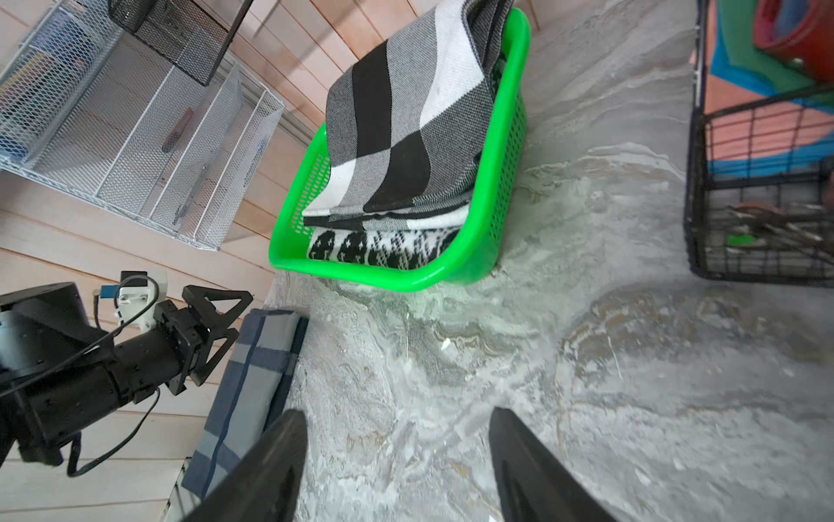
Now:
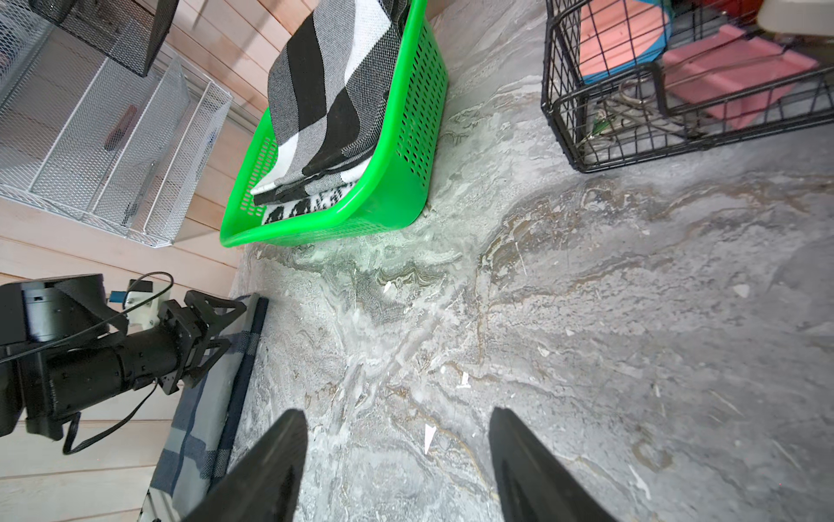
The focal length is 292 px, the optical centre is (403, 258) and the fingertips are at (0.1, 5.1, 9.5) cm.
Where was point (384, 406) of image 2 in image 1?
[439, 479]
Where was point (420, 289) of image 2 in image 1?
[486, 357]
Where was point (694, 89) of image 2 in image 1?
out of view
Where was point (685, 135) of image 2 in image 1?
out of view
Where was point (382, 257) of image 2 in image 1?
[440, 309]
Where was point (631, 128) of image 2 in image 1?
[778, 249]
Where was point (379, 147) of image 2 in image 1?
[469, 221]
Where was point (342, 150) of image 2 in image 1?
[412, 199]
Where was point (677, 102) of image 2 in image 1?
out of view
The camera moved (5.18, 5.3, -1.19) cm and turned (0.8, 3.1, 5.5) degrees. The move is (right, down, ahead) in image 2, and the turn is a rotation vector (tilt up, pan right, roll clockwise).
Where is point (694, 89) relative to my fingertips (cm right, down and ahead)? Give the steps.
Same point in image 1: out of view, so can't triangulate
Estimated depth ≈ 15.3 cm
Right of the camera ≈ 15.4 cm
Down from the camera ≈ -8.2 cm
From the fingertips = (right, down, depth) − fingertips = (15.4, -8.2, 15.3) − (0.1, 5.1, 9.5) = (15.3, -13.3, 5.8) cm
Would the fingertips close on that exact spot? no
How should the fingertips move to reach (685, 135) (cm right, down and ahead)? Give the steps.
Same point in image 1: out of view, so can't triangulate
Estimated depth ≈ 16.5 cm
Right of the camera ≈ 16.0 cm
Down from the camera ≈ -6.5 cm
From the fingertips = (right, down, depth) − fingertips = (16.0, -6.5, 16.5) − (0.1, 5.1, 9.5) = (15.9, -11.6, 7.0) cm
Would the fingertips close on that exact spot? no
